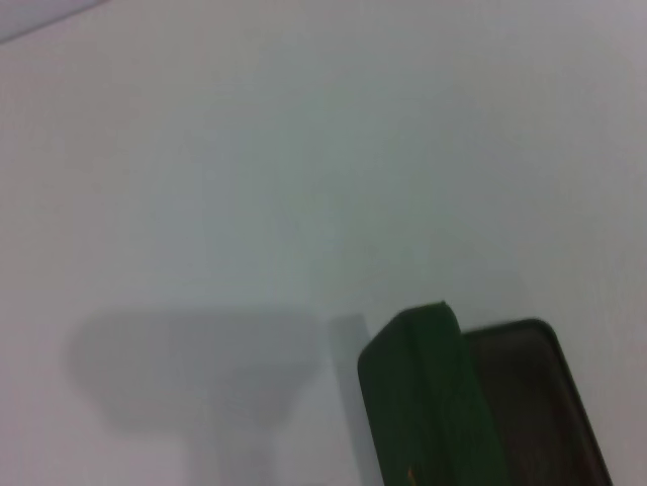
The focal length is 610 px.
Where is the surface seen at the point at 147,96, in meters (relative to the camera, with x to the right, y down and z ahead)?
(-0.077, -0.068, 0.280)

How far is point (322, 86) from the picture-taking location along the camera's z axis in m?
0.28

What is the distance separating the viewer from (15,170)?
0.27 m

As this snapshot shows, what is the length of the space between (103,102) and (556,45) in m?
0.21

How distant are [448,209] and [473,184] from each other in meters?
0.02

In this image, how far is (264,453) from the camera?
0.746ft

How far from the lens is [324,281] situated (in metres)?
0.25

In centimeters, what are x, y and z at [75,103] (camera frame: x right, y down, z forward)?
(-10.9, -6.4, 28.0)

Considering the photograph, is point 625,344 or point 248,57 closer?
point 625,344

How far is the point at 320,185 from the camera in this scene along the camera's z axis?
263mm

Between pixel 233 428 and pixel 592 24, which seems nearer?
pixel 233 428

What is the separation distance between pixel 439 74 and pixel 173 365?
0.17 metres

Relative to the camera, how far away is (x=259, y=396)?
23.4 centimetres

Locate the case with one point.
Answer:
[445,406]

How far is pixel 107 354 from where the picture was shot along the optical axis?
0.24 meters

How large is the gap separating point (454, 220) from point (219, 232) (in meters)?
0.10

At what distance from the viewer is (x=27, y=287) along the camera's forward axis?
0.25 meters
